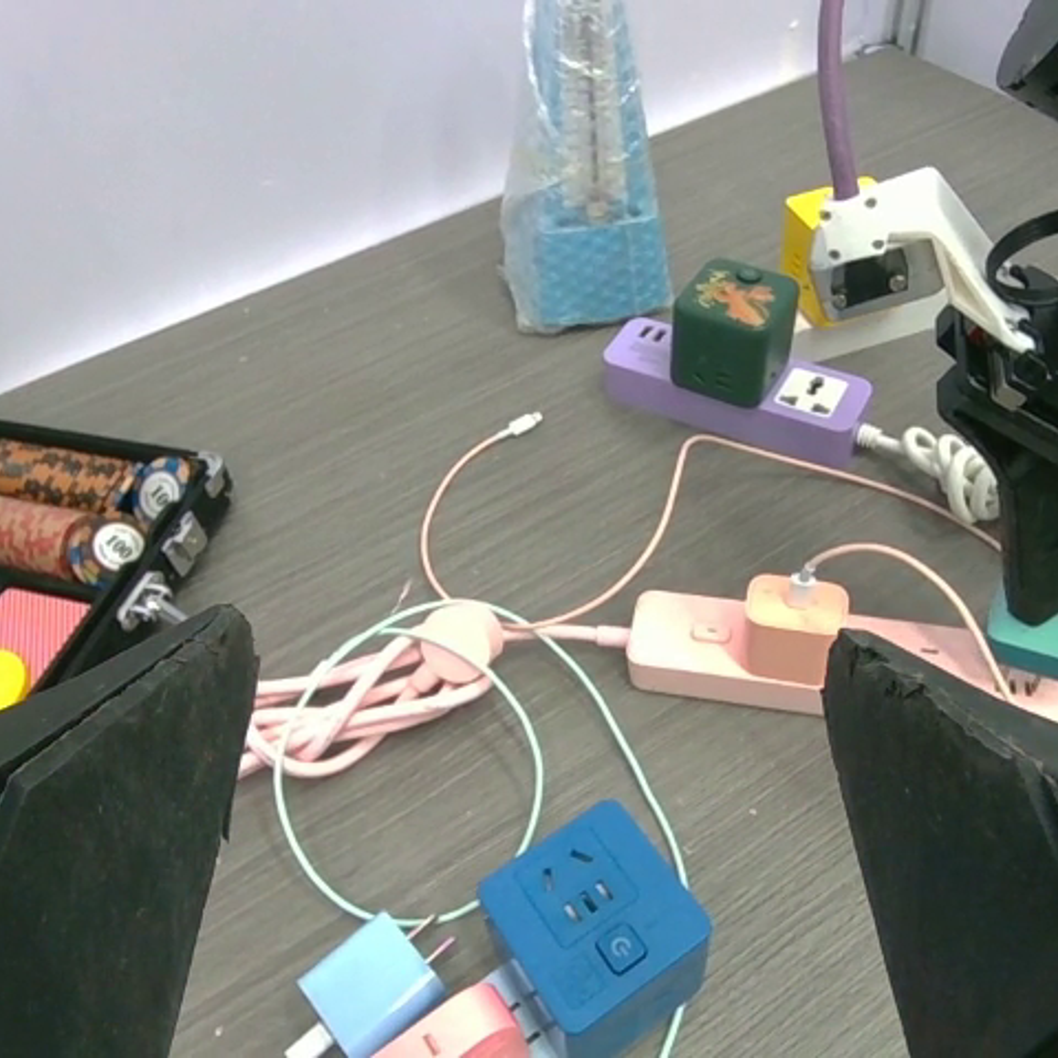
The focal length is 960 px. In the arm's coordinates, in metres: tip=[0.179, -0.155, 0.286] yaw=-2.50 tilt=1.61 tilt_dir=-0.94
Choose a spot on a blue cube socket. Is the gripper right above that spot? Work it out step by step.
Blue cube socket: pixel (602, 926)
Where the gripper would land: (602, 1012)
Offset right in the picture ~ 0.001 m
Offset up in the picture ~ 0.026 m
Picture right, in the arm's axes = (cos(yaw), sin(yaw)) = (cos(-2.50), sin(-2.50)) = (-0.801, -0.598)
Picture up, in the arm's axes = (-sin(yaw), cos(yaw)) = (0.598, -0.801)
Move = offset right * picture right + offset up * picture up = 0.001 * (-0.801, -0.598) + 0.026 * (0.598, -0.801) = (0.015, -0.021) m
Target = tip + move = (0.179, -0.155) + (0.015, -0.021) = (0.194, -0.176) m
Length of the move = sqrt(0.015**2 + (-0.021)**2) = 0.026 m
Lined up (within 0.02 m)? 0.026 >= 0.02, so no
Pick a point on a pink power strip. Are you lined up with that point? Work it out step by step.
Pink power strip: pixel (686, 627)
Where the gripper would land: (602, 1012)
Offset right in the picture ~ 0.044 m
Offset up in the picture ~ 0.186 m
Picture right, in the arm's axes = (cos(yaw), sin(yaw)) = (cos(-2.50), sin(-2.50)) = (-0.801, -0.598)
Picture up, in the arm's axes = (-sin(yaw), cos(yaw)) = (0.598, -0.801)
Move = offset right * picture right + offset up * picture up = 0.044 * (-0.801, -0.598) + 0.186 * (0.598, -0.801) = (0.076, -0.175) m
Target = tip + move = (0.179, -0.155) + (0.076, -0.175) = (0.255, -0.330) m
Length of the move = sqrt(0.076**2 + (-0.175)**2) = 0.191 m
Lined up (within 0.02 m)? 0.191 >= 0.02, so no
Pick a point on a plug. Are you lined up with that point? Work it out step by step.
Plug: pixel (369, 986)
Where the gripper would land: (602, 1012)
Offset right in the picture ~ -0.090 m
Offset up in the picture ~ 0.028 m
Picture right, in the arm's axes = (cos(yaw), sin(yaw)) = (cos(-2.50), sin(-2.50)) = (-0.801, -0.598)
Picture up, in the arm's axes = (-sin(yaw), cos(yaw)) = (0.598, -0.801)
Move = offset right * picture right + offset up * picture up = -0.090 * (-0.801, -0.598) + 0.028 * (0.598, -0.801) = (0.089, 0.031) m
Target = tip + move = (0.179, -0.155) + (0.089, 0.031) = (0.268, -0.124) m
Length of the move = sqrt(0.089**2 + 0.031**2) = 0.094 m
Lined up (within 0.02 m)? 0.094 >= 0.02, so no
